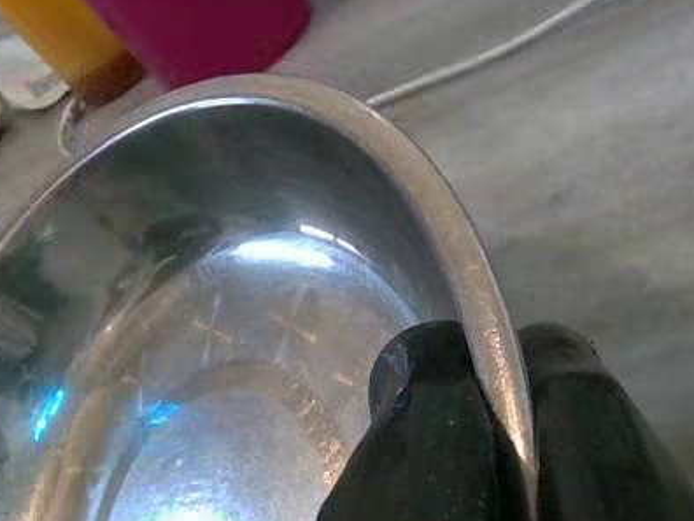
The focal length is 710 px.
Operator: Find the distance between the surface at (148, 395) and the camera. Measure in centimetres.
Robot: ~16.9 centimetres.
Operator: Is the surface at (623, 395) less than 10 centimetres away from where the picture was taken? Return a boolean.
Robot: True
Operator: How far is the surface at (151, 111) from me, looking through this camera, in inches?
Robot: ~5.5 inches.
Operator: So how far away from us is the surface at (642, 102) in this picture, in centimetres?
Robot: ~15.8 centimetres.
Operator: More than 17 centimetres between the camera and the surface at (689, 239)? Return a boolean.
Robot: False
